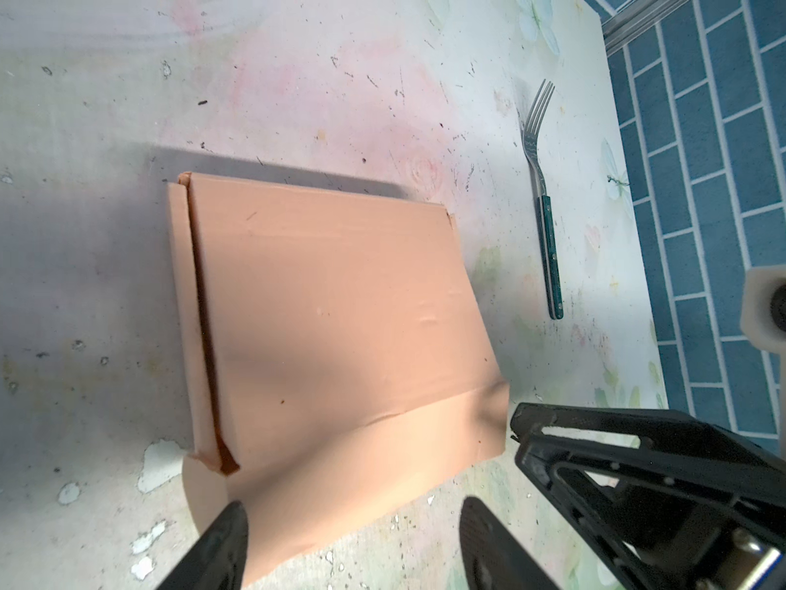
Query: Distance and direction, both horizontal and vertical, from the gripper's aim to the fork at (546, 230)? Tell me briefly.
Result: About 20.1 centimetres to the right and 1.5 centimetres up.
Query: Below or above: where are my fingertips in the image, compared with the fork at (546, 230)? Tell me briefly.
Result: In the image, the fingertips are below the fork at (546, 230).
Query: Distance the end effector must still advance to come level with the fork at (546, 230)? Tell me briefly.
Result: About 27.4 centimetres.
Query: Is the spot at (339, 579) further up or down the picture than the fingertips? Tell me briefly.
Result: In the picture, the spot at (339, 579) appears further down.
